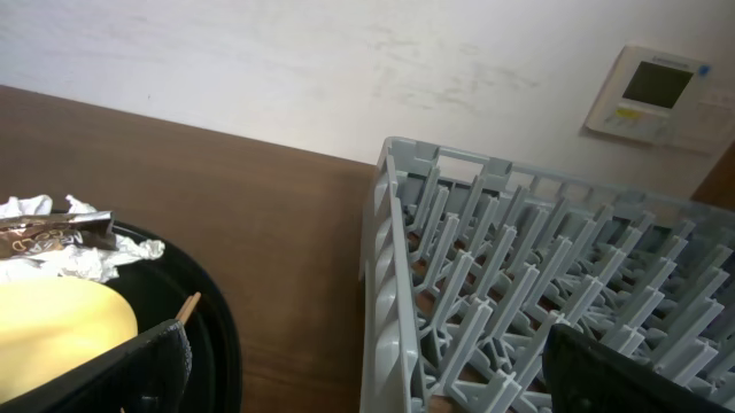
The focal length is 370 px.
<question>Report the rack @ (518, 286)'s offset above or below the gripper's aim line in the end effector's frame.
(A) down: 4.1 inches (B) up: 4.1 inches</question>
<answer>(A)</answer>
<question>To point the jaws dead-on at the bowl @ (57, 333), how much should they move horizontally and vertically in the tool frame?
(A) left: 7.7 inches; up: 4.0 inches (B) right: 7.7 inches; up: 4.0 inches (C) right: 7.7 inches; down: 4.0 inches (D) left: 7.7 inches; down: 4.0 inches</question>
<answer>(D)</answer>
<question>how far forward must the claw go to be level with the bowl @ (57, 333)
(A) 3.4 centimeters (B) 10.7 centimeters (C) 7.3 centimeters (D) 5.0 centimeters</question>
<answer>(B)</answer>
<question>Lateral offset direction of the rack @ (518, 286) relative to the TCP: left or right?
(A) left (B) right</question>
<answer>(B)</answer>
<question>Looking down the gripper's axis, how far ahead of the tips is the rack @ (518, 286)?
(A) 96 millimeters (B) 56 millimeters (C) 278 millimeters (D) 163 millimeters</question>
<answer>(D)</answer>
